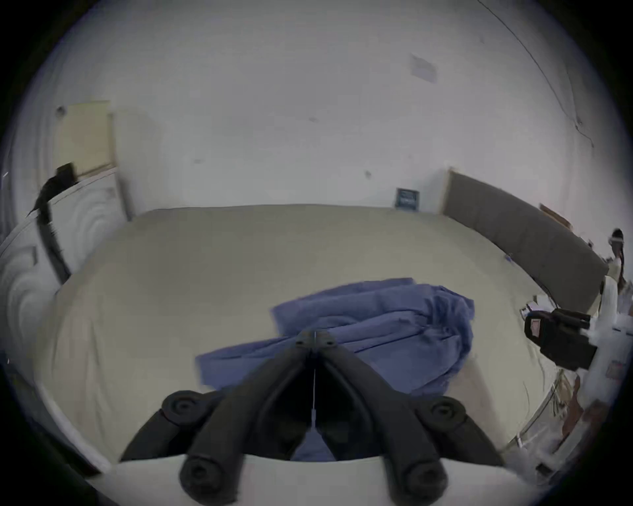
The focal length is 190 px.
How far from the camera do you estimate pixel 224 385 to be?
21.0 centimetres

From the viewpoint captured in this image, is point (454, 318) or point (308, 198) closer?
point (454, 318)

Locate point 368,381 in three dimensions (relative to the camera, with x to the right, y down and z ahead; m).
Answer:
(0.021, 0.051, 0.062)

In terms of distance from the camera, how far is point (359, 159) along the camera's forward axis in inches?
37.44

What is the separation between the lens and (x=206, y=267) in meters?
0.441

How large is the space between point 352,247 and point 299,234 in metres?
0.189

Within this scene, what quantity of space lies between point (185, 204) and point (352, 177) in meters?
1.012

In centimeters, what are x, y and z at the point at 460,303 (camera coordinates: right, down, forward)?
(29.5, 10.3, 30.2)

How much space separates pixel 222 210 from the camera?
2.752ft

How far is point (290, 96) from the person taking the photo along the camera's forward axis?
0.721m

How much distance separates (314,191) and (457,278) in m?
0.830

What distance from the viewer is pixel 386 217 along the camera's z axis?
0.875m

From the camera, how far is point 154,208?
2.911 ft

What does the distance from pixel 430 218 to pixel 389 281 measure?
735 mm

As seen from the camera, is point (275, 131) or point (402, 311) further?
point (275, 131)

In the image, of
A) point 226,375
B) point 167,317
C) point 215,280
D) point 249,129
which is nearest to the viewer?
point 226,375

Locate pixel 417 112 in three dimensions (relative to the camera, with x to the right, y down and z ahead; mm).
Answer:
(608, -854, 810)

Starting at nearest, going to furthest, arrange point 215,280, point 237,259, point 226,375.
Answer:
point 226,375 < point 215,280 < point 237,259

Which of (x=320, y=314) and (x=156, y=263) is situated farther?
(x=156, y=263)

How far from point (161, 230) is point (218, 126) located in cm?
60.1

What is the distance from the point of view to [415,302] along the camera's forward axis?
326 millimetres

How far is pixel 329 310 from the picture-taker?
1.077 ft

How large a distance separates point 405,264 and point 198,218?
858mm
